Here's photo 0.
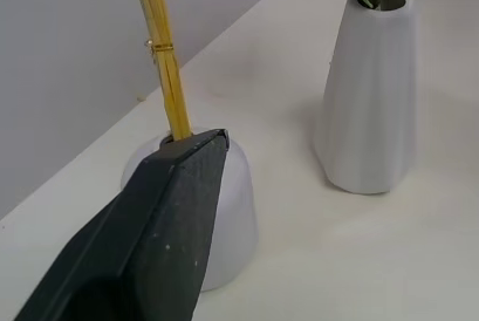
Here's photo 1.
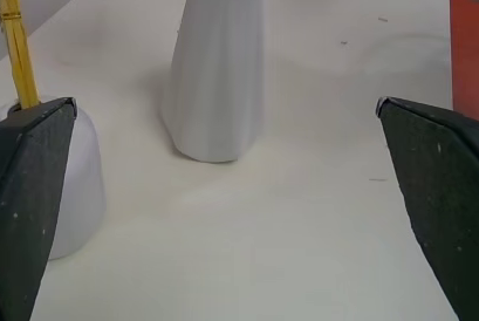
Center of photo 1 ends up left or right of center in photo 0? right
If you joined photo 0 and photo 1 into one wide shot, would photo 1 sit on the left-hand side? no
